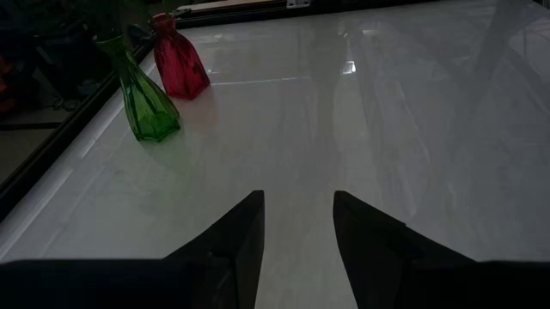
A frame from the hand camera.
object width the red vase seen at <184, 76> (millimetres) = 55
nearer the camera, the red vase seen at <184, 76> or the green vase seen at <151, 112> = green vase
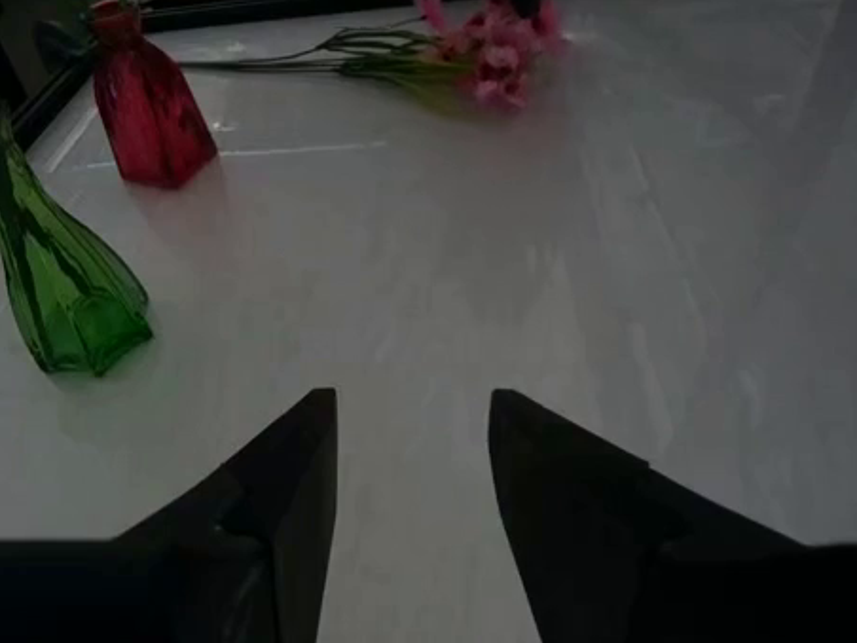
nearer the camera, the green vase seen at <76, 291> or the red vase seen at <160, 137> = green vase
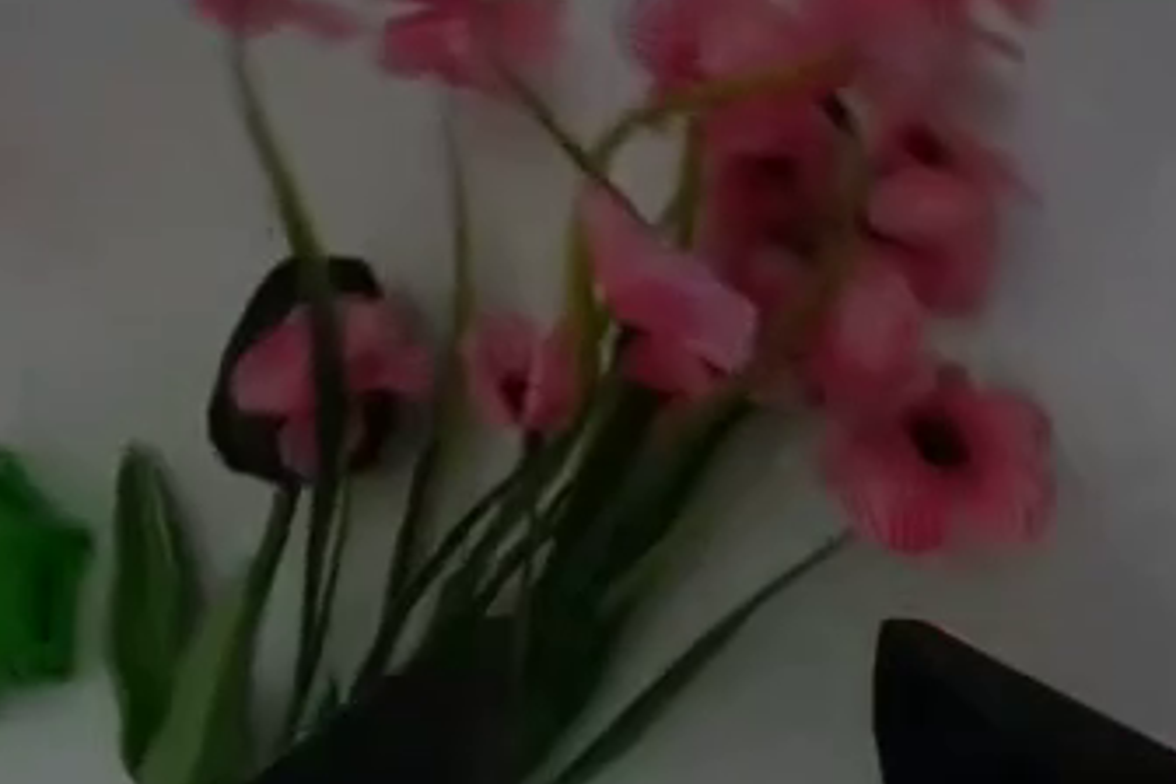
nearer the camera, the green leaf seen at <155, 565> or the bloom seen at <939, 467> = bloom
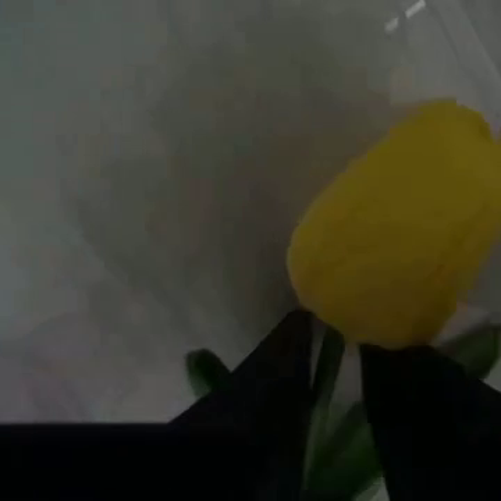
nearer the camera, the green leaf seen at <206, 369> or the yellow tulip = yellow tulip
